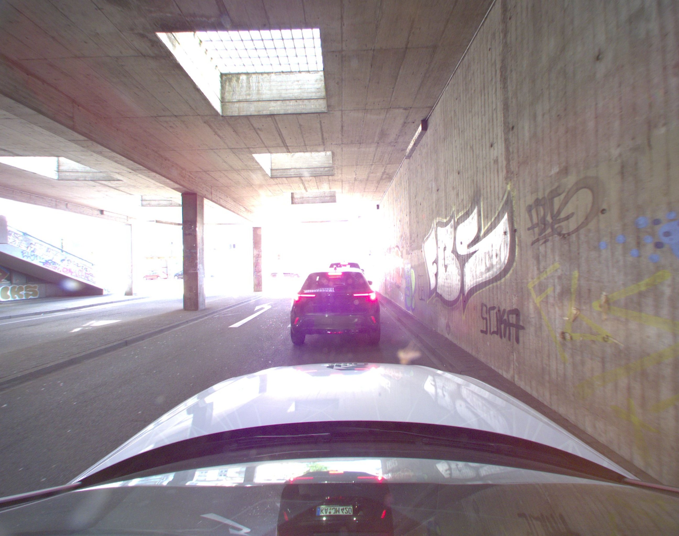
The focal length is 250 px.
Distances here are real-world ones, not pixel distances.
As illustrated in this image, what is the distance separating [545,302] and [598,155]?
1.37m

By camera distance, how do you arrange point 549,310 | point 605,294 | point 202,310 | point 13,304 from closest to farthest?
1. point 605,294
2. point 549,310
3. point 202,310
4. point 13,304

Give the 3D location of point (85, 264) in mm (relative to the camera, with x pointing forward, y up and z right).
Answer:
(14822, 111, -15075)

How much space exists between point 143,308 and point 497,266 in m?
12.4

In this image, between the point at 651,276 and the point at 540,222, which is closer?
the point at 651,276

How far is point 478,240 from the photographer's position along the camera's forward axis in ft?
12.5

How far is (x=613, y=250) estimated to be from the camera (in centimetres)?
194

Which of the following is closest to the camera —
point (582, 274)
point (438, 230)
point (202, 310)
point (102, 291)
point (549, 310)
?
point (582, 274)

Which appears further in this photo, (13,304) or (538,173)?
(13,304)

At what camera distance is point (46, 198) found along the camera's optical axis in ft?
37.3

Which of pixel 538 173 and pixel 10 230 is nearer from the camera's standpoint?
pixel 538 173

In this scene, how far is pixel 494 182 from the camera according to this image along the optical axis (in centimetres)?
339

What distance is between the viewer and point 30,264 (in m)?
12.5

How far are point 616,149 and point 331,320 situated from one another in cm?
389

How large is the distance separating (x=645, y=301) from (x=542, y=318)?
96 centimetres

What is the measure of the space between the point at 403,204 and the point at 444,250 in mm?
3663

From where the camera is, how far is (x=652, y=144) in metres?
1.68

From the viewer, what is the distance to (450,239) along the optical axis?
4832 millimetres

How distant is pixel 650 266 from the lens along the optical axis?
1.70 m

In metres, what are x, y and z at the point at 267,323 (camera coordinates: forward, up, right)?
(7.01, -1.57, -2.12)

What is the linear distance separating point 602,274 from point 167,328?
795cm

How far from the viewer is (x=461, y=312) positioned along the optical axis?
4.43m

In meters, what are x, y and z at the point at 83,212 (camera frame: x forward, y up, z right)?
(13.05, 2.72, -13.38)
